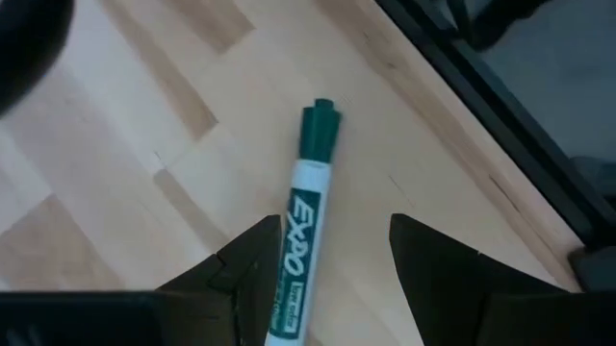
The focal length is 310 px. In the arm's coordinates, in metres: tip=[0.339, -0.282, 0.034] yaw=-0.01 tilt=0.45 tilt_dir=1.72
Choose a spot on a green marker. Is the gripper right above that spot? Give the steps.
Green marker: pixel (321, 116)
Spot straight below the gripper: (338, 222)
Gap right in the picture: about -0.006 m
Gap up in the picture: about 0.049 m
Picture right, in the arm's axes = (cos(yaw), sin(yaw)) = (cos(-0.01), sin(-0.01)) = (1.000, -0.010)
Picture up, in the arm's axes = (-sin(yaw), cos(yaw)) = (0.010, 1.000)
Move = gap right * picture right + gap up * picture up = -0.006 * (1.000, -0.010) + 0.049 * (0.010, 1.000) = (-0.006, 0.049) m
Target = tip + move = (0.339, -0.282) + (-0.006, 0.049) = (0.333, -0.233) m
Distance to move = sqrt((-0.006)^2 + 0.049^2) = 0.049 m
Lined up (within 0.02 m)? 0.049 >= 0.02, so no
